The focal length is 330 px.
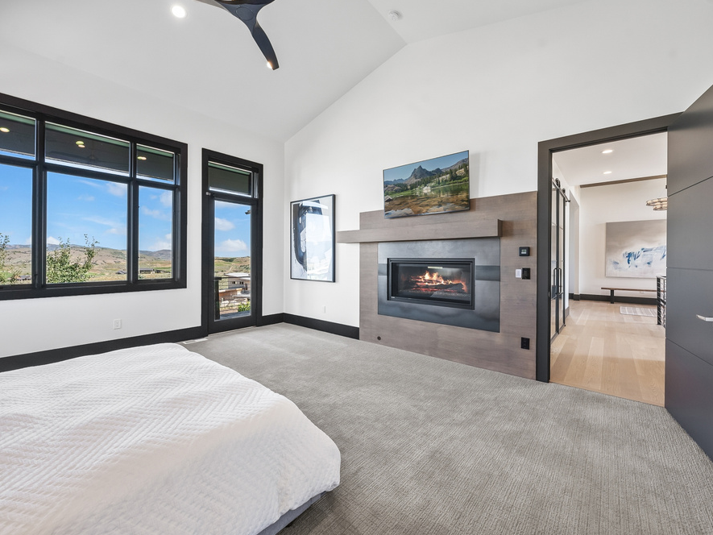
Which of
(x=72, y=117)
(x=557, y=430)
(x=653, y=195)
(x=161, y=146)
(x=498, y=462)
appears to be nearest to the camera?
(x=498, y=462)

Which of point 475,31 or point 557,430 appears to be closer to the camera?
point 557,430

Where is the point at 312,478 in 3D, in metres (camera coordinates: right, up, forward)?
(-0.20, -0.92, 1.46)

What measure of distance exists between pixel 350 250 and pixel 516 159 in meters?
2.45

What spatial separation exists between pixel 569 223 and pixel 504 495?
7.88m

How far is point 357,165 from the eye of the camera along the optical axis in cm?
482

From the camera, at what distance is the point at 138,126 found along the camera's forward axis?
13.4 ft

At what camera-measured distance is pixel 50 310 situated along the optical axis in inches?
137

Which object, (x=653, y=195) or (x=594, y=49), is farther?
(x=653, y=195)

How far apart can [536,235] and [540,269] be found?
0.33 meters

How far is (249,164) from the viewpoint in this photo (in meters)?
5.29

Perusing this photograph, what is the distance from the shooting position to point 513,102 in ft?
11.4

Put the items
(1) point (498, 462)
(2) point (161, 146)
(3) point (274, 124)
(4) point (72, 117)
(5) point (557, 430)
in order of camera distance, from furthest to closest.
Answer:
1. (3) point (274, 124)
2. (2) point (161, 146)
3. (4) point (72, 117)
4. (5) point (557, 430)
5. (1) point (498, 462)

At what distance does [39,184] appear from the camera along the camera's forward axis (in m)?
3.45

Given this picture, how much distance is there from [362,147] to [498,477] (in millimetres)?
4141

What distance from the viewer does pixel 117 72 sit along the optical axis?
12.2 feet

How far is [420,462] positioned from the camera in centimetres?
197

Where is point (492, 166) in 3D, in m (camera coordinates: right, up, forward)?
(1.45, 1.09, 3.62)

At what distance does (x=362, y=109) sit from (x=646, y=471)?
4.68 m

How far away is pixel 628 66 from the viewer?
2895mm

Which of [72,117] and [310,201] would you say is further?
[310,201]

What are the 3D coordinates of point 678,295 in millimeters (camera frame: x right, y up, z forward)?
(2269, -194, 2430)

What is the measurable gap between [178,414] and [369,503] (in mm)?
1000
